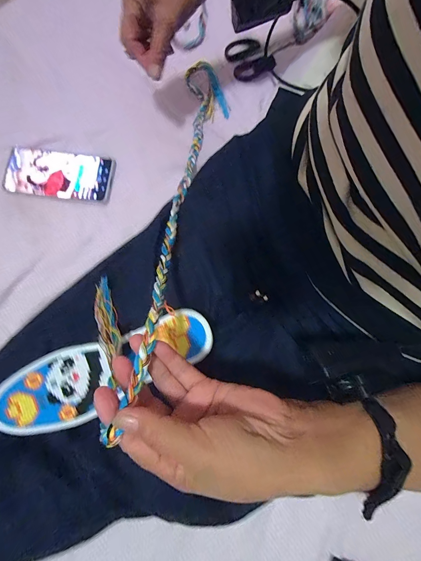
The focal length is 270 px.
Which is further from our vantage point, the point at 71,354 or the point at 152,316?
the point at 71,354

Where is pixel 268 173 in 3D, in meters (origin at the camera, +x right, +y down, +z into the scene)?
(0.068, -0.124, 0.312)

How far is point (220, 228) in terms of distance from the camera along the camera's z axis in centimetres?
32.0

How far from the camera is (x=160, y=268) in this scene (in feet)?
0.87

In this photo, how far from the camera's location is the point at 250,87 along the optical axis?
17.32 inches

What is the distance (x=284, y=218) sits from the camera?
30.5 cm

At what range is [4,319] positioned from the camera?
1.213ft

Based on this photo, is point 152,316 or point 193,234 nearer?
point 152,316

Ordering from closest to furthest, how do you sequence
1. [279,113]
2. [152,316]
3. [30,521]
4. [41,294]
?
[152,316]
[30,521]
[279,113]
[41,294]

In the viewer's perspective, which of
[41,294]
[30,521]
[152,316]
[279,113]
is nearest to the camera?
[152,316]

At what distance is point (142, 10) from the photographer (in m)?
0.27

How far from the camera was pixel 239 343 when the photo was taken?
1.033 ft

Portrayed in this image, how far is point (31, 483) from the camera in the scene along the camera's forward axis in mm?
278

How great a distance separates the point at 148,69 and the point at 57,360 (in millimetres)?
352

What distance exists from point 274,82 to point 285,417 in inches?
19.24

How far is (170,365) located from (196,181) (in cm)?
24.2

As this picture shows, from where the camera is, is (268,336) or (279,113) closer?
(268,336)

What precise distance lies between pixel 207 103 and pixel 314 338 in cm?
39.2

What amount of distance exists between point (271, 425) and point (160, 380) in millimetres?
90

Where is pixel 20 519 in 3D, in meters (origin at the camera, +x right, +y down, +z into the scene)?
(-0.189, 0.236, 0.276)

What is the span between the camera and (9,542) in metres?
0.27

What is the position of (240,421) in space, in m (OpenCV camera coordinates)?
(0.019, 0.088, 0.175)

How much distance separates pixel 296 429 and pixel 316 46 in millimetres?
514
